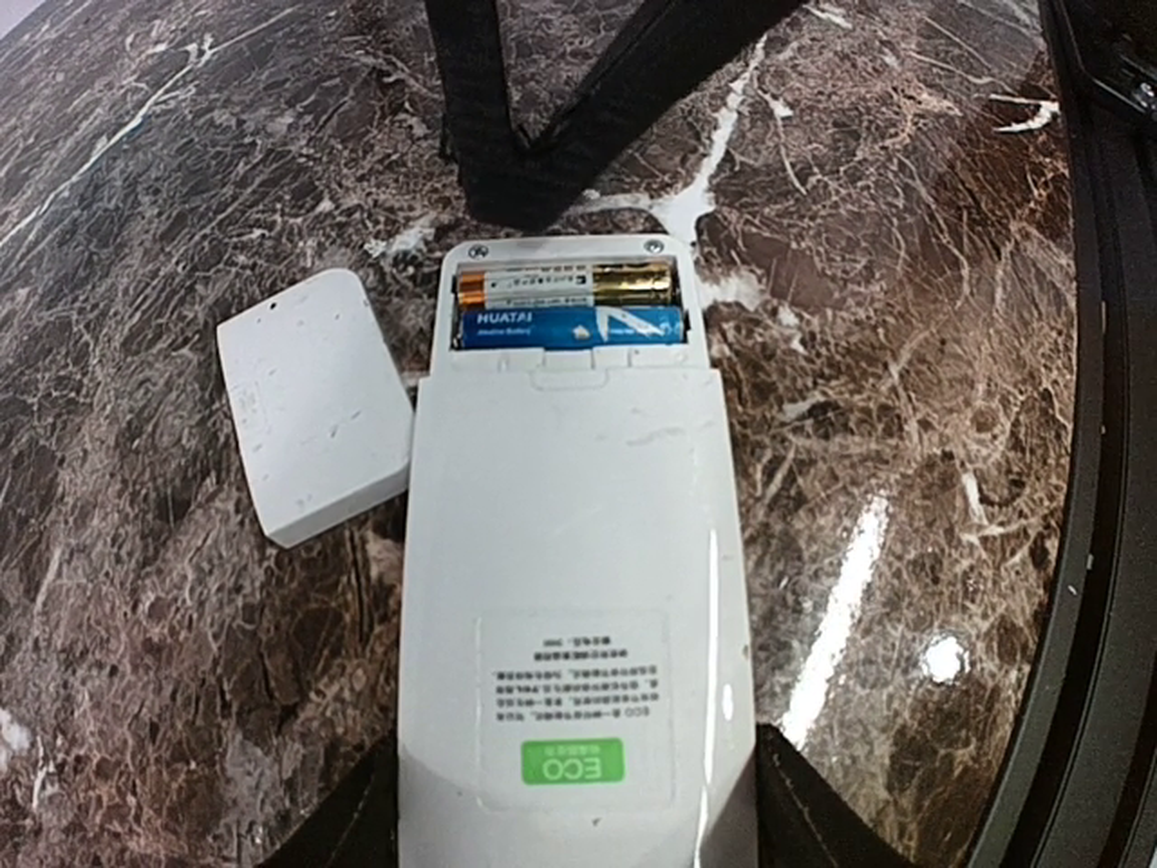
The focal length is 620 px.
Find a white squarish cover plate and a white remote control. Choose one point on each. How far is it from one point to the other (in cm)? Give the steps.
White squarish cover plate: pixel (310, 404), depth ≈ 11.5 cm
White remote control: pixel (570, 579), depth ≈ 9.3 cm
Difference across the image ≈ 5.8 cm
Depth difference = 11.5 − 9.3 = 2.2 cm
Straight-line distance = √(difference across the image² + depth difference²) = √(5.8² + 2.2²) = 6.2 cm
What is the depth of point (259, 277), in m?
0.14
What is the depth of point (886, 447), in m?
0.12
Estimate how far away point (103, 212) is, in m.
0.16
